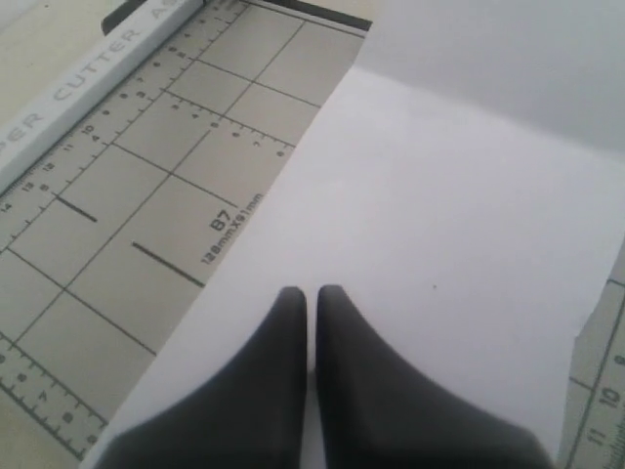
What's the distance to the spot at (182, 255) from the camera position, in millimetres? About 149 mm
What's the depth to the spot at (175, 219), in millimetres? About 157 mm
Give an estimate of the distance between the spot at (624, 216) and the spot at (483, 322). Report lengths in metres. About 0.054 m
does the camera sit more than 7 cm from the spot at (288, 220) Yes
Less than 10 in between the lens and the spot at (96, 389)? Yes
